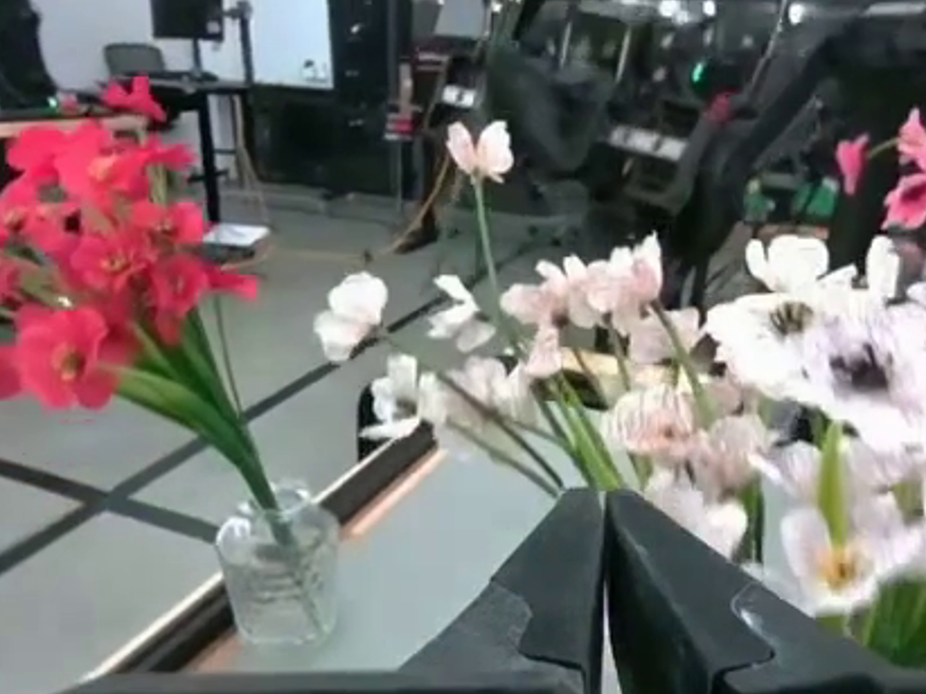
[request] How wide is the vase seen at [273, 539], for grasping purposes? Round it. Answer in a sentence.
[reply] It measures about 7 centimetres.
[request] How far away from the viewer does the vase seen at [273, 539] sit? Round it. Tell me briefly.
[reply] 43 centimetres, roughly.
